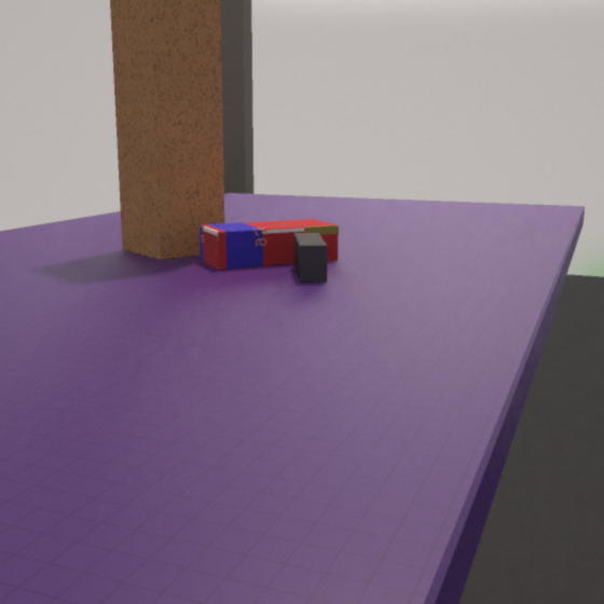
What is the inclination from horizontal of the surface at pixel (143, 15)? 90°
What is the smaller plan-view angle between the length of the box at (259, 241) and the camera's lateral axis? 25°
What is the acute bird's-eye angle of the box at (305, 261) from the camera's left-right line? 86°
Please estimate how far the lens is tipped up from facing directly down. 77°
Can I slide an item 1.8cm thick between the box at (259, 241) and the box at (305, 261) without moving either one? no
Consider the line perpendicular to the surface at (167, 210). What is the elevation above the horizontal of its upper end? 0°
